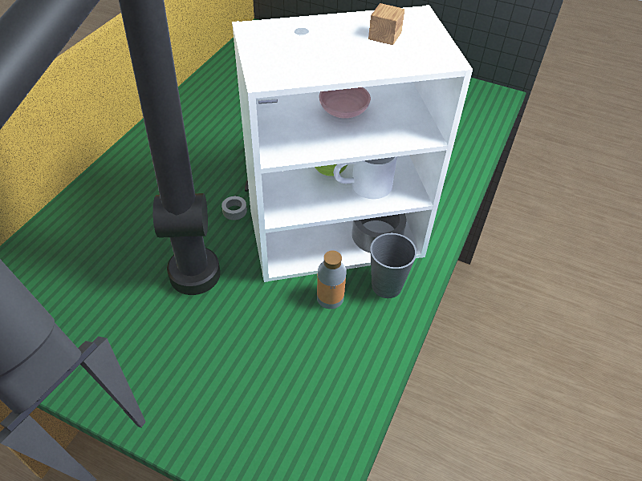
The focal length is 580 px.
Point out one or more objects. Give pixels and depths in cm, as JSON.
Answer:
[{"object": "bowl", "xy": [345, 102], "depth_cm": 95.9}, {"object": "mug", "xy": [370, 176], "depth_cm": 96.9}, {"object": "bottle", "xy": [331, 280], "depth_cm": 96.5}]

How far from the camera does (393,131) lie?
0.92 meters

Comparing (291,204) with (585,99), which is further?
(585,99)

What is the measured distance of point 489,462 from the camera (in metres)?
1.56

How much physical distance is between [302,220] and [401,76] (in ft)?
0.98

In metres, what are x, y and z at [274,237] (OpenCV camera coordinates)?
(-0.089, -0.005, 1.120)

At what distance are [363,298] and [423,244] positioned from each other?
0.505ft

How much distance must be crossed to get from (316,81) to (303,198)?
272 mm

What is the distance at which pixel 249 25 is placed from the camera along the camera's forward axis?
0.86m

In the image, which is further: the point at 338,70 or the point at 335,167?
the point at 335,167

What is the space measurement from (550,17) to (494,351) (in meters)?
0.97

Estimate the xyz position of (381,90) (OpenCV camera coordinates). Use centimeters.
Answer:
(10.4, -25.6, 99.0)

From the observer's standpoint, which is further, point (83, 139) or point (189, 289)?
point (83, 139)

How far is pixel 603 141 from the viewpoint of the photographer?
246.2cm

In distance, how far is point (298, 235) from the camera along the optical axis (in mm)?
1126

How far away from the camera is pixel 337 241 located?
111.8 cm

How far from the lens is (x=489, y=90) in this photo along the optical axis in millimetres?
1475

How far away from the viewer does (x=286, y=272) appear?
3.494ft
